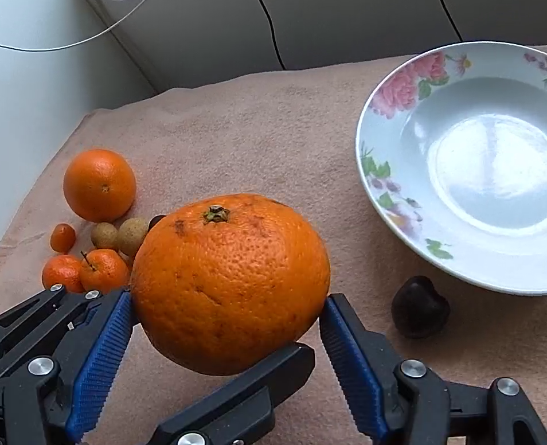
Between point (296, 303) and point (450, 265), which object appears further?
point (450, 265)

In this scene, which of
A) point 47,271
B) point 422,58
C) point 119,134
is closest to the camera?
point 422,58

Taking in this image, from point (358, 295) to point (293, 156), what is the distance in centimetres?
11.5

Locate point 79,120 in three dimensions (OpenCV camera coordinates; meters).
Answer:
(-0.283, -0.151, 0.451)

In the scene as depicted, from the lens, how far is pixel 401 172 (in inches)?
7.23

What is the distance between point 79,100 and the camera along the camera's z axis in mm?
446

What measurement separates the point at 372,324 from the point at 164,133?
0.270 meters

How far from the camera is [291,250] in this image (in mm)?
109

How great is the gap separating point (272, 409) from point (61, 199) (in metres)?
0.369

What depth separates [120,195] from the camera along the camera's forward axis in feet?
0.869

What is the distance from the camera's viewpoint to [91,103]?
467mm

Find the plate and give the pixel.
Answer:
[393,195]

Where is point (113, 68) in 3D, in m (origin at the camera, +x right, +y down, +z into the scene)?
(-0.256, -0.254, 0.498)

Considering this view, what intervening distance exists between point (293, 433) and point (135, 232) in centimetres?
17.4

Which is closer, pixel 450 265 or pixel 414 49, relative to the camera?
pixel 450 265

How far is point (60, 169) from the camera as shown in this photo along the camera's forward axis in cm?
39.3

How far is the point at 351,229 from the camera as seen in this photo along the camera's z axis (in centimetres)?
20.1

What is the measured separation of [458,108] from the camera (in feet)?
0.665
